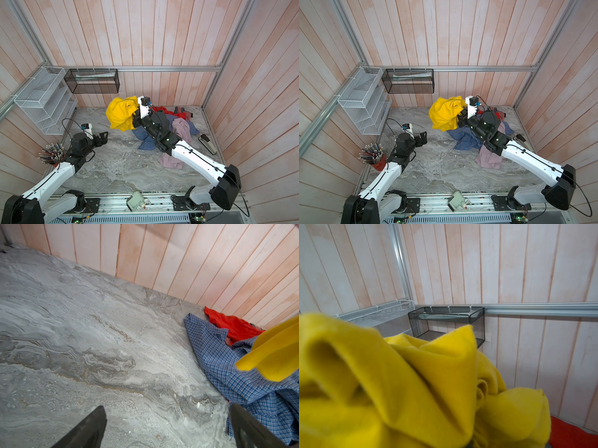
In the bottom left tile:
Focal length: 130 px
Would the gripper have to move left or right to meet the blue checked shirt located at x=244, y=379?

Right.

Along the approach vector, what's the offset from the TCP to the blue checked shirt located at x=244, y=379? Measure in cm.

About 13.7 centimeters.

